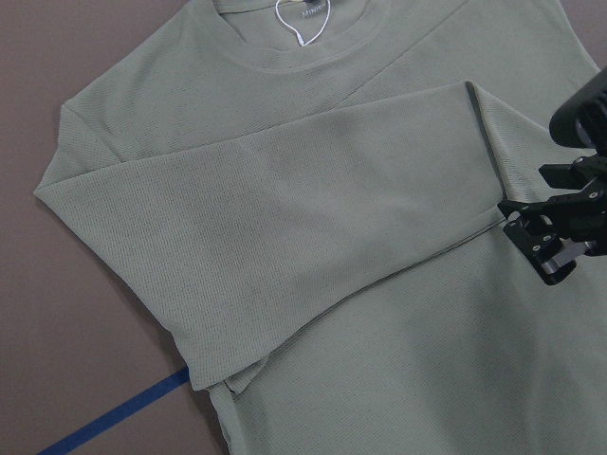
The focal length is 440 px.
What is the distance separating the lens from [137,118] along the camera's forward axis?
0.363 metres

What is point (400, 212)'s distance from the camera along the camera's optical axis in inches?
14.74

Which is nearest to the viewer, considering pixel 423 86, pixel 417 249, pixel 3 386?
pixel 3 386

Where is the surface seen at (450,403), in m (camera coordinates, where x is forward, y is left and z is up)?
(0.346, -0.115, -0.136)

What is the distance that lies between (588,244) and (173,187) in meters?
0.305

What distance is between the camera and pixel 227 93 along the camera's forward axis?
15.01 inches

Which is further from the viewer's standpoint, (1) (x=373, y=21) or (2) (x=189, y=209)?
(1) (x=373, y=21)

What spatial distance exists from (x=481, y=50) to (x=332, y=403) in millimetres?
362

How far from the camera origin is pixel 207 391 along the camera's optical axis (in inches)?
12.63

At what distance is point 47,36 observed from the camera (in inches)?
14.47

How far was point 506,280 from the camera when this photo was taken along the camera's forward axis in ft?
1.245

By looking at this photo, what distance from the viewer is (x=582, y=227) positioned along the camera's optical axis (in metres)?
0.292

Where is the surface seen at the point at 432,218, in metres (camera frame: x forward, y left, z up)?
(0.379, -0.110, 0.010)

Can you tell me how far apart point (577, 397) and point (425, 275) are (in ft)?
0.529

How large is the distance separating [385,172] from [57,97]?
0.912ft

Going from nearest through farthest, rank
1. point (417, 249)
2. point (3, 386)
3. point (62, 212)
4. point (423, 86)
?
point (3, 386)
point (62, 212)
point (417, 249)
point (423, 86)

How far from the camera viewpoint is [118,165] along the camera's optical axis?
35.0 cm

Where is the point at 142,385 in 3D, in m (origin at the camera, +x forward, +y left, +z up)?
(0.315, 0.115, -0.111)

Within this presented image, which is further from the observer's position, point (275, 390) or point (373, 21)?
point (373, 21)

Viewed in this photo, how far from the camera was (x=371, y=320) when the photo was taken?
0.351m

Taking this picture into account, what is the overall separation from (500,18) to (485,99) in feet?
0.342

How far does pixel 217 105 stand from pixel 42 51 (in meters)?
0.150

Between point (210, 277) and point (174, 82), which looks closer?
point (210, 277)
